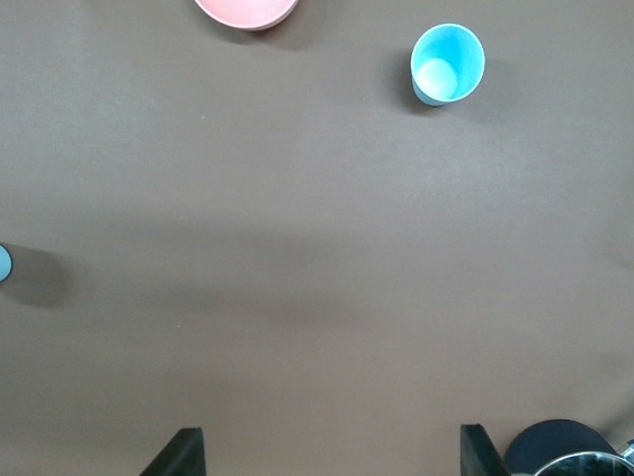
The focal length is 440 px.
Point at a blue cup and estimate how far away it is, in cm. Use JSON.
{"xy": [448, 56], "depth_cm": 50.7}
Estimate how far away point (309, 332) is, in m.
0.596
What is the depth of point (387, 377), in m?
0.608
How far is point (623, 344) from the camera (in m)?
0.595
